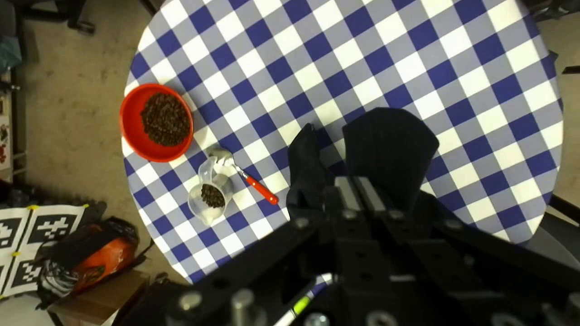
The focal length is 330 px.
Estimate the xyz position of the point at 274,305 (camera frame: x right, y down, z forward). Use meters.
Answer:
(-0.005, 0.044, 0.103)

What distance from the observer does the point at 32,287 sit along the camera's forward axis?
1840mm

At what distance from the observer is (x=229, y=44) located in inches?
27.13

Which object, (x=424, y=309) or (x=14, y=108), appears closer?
(x=424, y=309)

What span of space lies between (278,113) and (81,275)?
1.339 metres

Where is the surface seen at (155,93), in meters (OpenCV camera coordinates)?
(-0.292, -0.152, 0.719)

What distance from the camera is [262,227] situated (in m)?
0.785

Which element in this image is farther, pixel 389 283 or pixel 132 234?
pixel 132 234

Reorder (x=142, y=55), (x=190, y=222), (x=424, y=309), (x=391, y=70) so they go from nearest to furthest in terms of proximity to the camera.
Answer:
(x=424, y=309) → (x=391, y=70) → (x=142, y=55) → (x=190, y=222)

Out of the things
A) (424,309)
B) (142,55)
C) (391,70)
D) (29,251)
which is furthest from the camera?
(29,251)

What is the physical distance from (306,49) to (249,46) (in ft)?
0.388

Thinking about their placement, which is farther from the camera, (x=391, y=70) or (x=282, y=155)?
(x=282, y=155)

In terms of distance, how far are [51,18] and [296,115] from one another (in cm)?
105.9

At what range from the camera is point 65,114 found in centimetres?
167.5

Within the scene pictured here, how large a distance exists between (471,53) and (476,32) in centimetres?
3.6

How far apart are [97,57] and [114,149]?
0.441 metres

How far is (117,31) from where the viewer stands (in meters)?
1.508

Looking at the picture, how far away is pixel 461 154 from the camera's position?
2.186 feet

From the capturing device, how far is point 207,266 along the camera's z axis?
0.839 m

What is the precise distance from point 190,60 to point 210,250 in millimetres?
452

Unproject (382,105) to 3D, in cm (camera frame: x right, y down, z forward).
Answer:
(18.4, -11.6, 66.7)

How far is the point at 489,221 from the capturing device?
69.3cm

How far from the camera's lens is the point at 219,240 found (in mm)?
813
